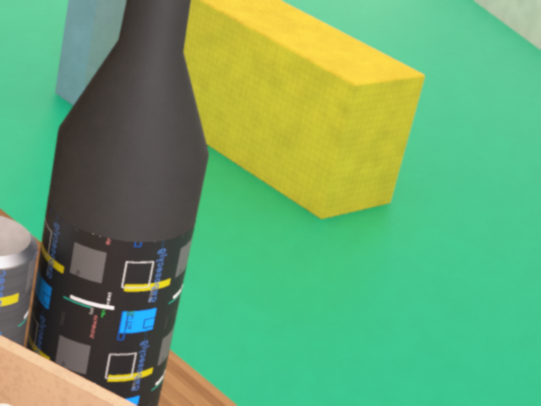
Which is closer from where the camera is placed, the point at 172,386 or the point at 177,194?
the point at 177,194

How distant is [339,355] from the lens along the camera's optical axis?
249.1 cm

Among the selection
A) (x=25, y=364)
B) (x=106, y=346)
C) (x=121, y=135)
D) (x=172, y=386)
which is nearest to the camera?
(x=25, y=364)

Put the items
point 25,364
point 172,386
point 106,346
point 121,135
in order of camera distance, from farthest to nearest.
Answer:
point 172,386 > point 106,346 > point 121,135 > point 25,364

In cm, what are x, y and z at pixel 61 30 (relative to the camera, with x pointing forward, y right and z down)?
(383.6, -62.6, -51.5)

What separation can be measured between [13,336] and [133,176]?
0.350 ft

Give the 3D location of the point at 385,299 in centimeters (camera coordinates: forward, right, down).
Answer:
(273.8, 24.5, 20.5)

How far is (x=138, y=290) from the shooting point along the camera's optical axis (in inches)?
25.07

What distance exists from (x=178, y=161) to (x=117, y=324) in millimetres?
91

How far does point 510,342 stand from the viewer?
2.679 meters

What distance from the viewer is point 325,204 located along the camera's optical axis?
3.008 meters

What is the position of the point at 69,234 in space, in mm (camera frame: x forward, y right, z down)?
(628, -98, 16)

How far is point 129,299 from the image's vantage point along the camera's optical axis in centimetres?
63.7

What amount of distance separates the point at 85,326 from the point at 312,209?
7.891 feet

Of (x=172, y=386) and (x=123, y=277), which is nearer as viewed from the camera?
(x=123, y=277)

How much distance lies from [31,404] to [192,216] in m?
0.128

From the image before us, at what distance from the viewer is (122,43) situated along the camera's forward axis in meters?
0.609

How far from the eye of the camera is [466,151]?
3.627m

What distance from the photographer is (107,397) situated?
21.82 inches

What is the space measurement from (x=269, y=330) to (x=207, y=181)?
2.162 ft

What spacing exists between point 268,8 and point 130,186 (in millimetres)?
2705

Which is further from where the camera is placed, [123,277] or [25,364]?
[123,277]

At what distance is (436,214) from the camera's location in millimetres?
3193
